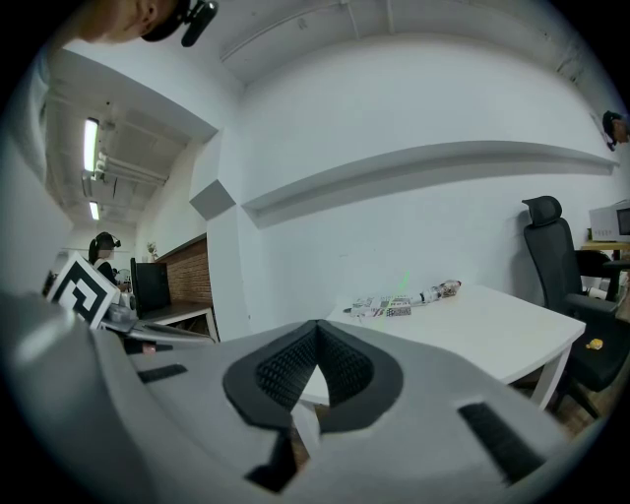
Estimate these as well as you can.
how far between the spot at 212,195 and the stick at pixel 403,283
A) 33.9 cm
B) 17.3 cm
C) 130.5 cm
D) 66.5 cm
C
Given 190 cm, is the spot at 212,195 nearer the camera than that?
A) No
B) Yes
B
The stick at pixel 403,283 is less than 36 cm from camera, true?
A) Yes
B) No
B
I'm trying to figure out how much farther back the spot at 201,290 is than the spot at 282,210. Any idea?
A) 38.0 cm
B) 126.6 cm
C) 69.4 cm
A
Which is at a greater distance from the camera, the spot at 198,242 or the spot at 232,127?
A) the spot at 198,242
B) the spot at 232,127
A
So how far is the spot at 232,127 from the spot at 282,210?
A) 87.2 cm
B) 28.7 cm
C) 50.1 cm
A
